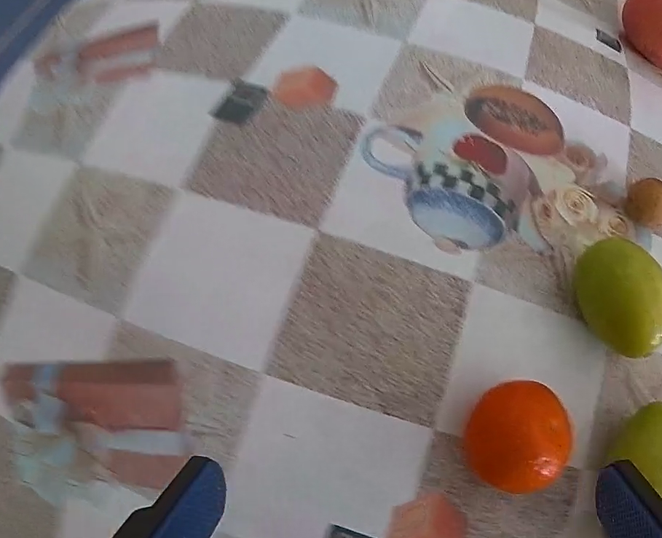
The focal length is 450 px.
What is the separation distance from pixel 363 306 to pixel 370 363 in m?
0.022

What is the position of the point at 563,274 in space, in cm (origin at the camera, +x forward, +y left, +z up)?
(17.2, -9.8, -0.1)

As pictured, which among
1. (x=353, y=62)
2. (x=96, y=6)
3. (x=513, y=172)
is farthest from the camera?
(x=96, y=6)

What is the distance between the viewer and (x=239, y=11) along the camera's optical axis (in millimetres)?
226

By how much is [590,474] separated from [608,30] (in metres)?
0.288

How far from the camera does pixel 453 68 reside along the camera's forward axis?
0.208 m

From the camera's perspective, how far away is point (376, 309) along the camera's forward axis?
0.547 ft

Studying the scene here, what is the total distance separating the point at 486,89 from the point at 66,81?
0.767ft

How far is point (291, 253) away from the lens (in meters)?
0.175

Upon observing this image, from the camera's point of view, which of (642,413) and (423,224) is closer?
(642,413)

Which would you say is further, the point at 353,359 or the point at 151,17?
the point at 151,17

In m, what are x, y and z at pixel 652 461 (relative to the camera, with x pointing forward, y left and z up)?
(0.115, -0.110, -0.065)

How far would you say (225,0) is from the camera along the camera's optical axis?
23.1cm

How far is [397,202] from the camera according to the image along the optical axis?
183 millimetres

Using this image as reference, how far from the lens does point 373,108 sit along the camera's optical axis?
19.9 cm

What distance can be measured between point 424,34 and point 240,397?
7.96 inches

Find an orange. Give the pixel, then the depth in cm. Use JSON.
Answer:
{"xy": [517, 436], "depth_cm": 12.0}

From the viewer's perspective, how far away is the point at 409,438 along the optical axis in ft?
0.488
